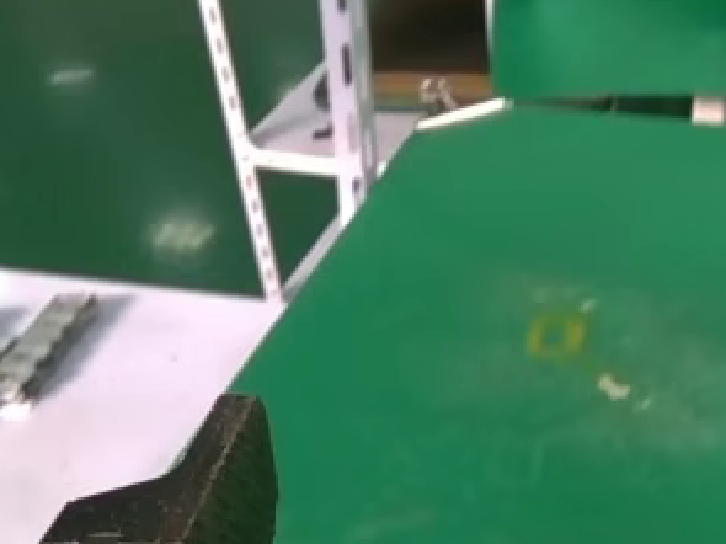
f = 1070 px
Measured in 3D, the distance from pixel (705, 340) to pixel (705, 195) is 16.3 cm.
The camera sees pixel (451, 331) at a depth of 60.0 cm.
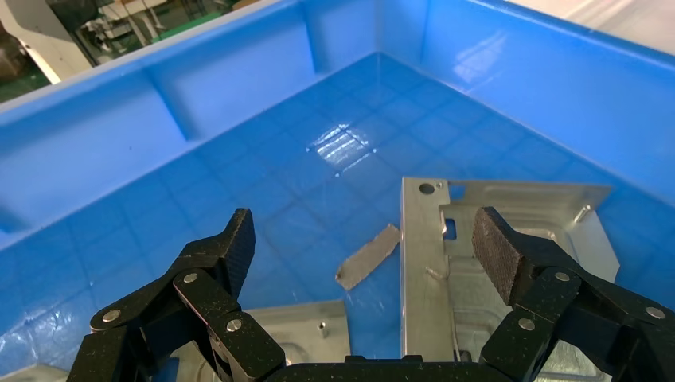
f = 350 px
Measured in 3D, the distance from pixel (349, 337) to pixel (358, 307) is 2.2 cm.
The camera sees pixel (358, 307) at a depth of 23.5 cm.
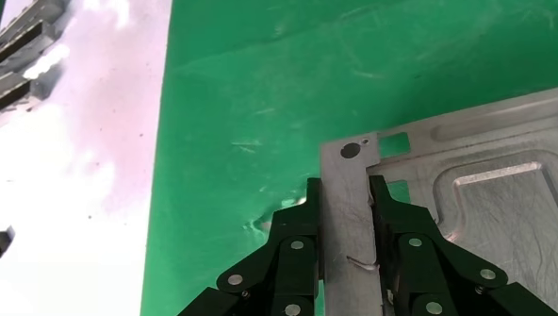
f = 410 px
Measured in 3D, the distance from pixel (67, 52) to pixel (92, 54) is 5.2 cm.
The camera sees pixel (87, 83) at a depth of 50.1 cm.
